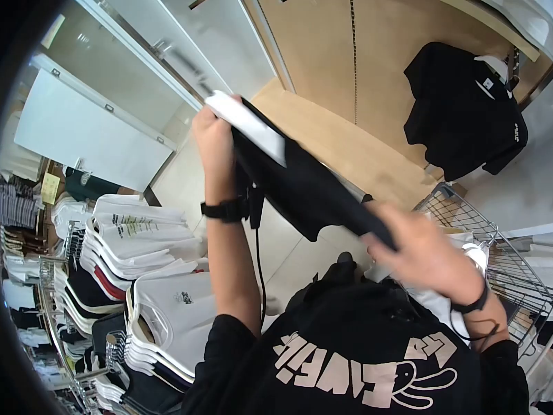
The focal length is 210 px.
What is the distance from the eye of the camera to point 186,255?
42.32 inches

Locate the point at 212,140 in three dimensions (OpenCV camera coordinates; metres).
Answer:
(-0.092, -0.093, 0.278)

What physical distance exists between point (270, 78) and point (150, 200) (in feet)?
6.066

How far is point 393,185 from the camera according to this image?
1262 mm

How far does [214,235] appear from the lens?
1.064 ft

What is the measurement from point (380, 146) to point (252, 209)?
1250 mm

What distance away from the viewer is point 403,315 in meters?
0.262

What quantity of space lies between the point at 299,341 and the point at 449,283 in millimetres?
178

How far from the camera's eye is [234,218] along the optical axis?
343 mm

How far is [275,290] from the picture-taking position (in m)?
1.515

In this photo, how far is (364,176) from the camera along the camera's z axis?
1.263 meters

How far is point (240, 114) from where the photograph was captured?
207mm

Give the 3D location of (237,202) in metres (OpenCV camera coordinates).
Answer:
(-0.064, -0.009, 0.346)

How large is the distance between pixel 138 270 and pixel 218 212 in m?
0.708

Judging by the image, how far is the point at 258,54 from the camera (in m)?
1.372

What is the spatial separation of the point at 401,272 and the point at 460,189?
1.514 m

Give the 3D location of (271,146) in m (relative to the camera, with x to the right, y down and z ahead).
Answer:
(-0.006, -0.061, 0.208)

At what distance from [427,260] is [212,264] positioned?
304mm
